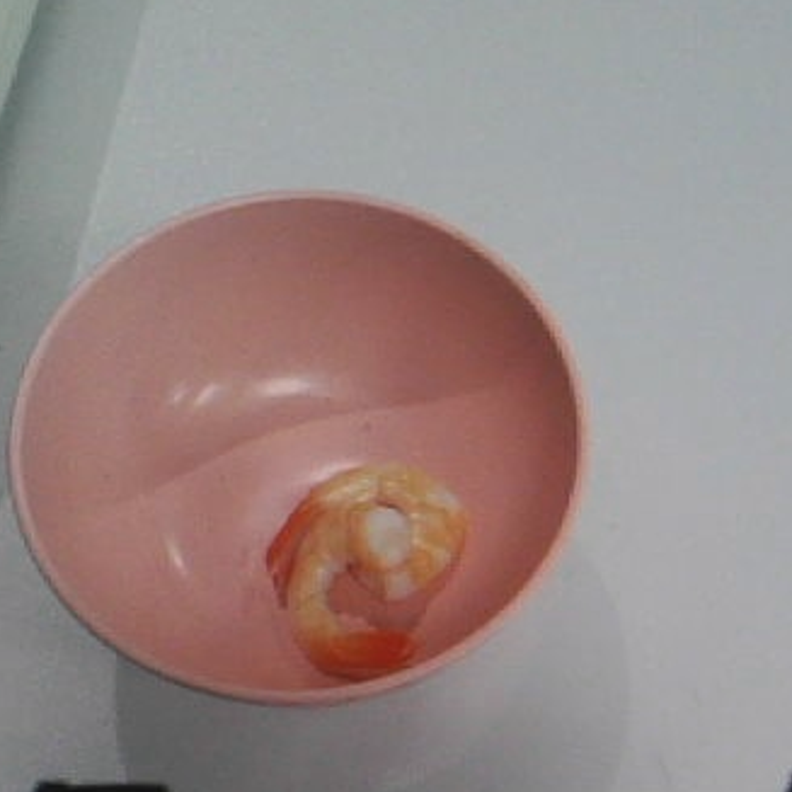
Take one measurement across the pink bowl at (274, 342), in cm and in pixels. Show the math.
Physical size ~ 13.4 cm
Edge pixels: (10, 449), (582, 449)
Apparent size = 582 - 10 = 572 px
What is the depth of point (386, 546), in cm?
30.3
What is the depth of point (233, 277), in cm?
31.4
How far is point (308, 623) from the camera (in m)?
0.308
